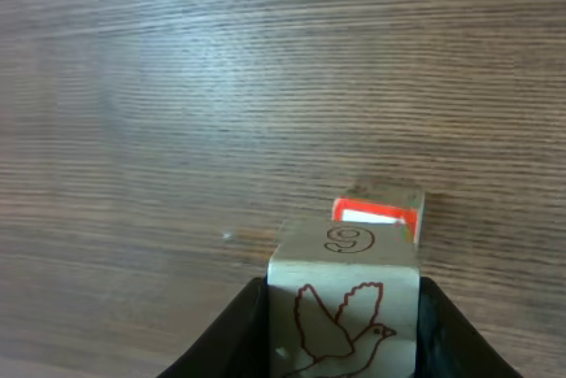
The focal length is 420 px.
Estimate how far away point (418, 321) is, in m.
0.09
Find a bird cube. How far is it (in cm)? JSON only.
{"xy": [343, 273], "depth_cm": 8.3}
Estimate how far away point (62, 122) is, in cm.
21.4
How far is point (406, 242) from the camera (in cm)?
9.7
